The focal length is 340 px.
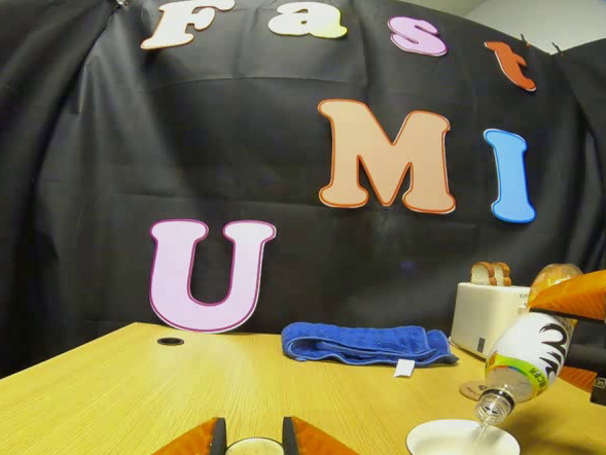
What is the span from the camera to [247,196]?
0.79 m

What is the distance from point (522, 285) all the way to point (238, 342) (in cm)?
75.1

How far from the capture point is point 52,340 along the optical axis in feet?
1.96

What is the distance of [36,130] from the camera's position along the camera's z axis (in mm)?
585

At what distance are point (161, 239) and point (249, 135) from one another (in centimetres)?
37.4

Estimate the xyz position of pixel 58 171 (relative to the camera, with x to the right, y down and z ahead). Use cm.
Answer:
(-59.4, -18.8, 64.7)

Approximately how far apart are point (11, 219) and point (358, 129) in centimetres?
87.1

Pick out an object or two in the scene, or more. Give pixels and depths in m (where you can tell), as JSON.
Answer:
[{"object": "white teacup", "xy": [461, 445], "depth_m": 0.163}, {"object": "wooden table", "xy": [82, 414], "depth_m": 0.217}, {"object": "water bottle", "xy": [525, 364]}, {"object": "white toaster", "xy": [486, 316], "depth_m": 0.556}, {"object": "folded blue towel", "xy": [365, 344], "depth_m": 0.585}]

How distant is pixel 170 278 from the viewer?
0.73 metres

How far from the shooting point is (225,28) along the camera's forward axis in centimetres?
89.6

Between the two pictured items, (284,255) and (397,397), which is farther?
(284,255)

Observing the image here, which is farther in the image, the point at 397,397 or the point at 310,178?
the point at 310,178

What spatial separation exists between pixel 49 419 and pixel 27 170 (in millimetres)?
674

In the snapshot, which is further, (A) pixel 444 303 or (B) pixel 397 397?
(A) pixel 444 303

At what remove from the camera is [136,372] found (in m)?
0.37

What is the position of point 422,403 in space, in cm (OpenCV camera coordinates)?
(16.3, 24.3, 34.5)

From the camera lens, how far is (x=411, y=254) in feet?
2.56

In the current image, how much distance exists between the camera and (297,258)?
0.78 meters
